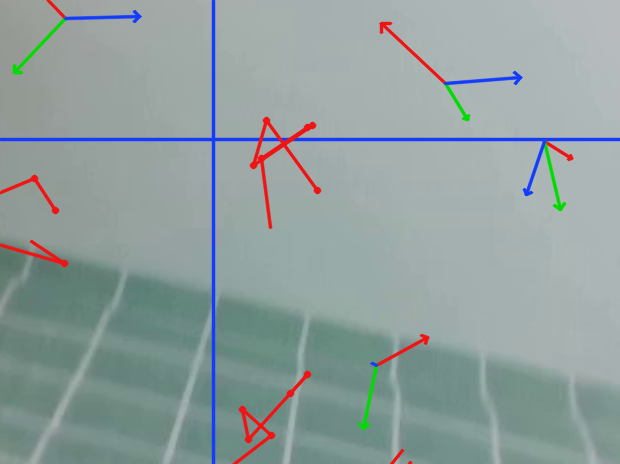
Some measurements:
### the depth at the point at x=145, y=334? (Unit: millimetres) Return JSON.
{"value_mm": 525}

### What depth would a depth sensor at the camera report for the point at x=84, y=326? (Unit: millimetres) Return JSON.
{"value_mm": 520}

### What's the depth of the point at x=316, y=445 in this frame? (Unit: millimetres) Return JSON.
{"value_mm": 479}

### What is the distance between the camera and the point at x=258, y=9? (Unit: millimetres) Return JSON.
{"value_mm": 515}

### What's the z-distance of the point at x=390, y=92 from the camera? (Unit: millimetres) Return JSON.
{"value_mm": 526}

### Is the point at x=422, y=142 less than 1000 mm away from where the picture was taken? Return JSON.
{"value": true}

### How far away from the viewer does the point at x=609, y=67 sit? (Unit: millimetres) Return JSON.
{"value_mm": 516}

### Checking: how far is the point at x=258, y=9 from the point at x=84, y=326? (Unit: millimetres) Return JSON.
{"value_mm": 159}

